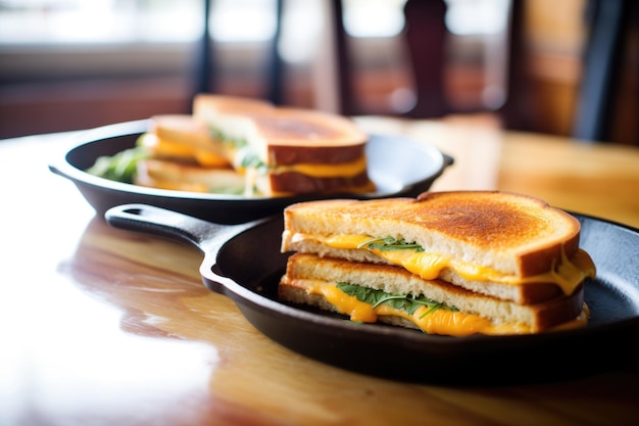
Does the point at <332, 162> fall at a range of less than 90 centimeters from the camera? yes
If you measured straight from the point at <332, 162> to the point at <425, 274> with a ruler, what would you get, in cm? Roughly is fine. From the point at <332, 162> to the point at <425, 274> it is 20 centimeters.
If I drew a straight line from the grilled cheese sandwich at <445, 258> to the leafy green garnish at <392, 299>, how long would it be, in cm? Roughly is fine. The Euclidean distance from the grilled cheese sandwich at <445, 258> to the leafy green garnish at <392, 299> measures 3 centimeters.
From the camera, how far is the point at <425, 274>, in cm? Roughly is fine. The range from the camera to the point at <425, 274> is 43 centimeters.
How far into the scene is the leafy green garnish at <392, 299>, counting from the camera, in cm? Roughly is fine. The camera sees the leafy green garnish at <392, 299> at a depth of 44 centimeters.
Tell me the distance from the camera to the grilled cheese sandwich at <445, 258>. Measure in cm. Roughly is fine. The z-distance from the camera to the grilled cheese sandwich at <445, 258> is 44 centimeters.
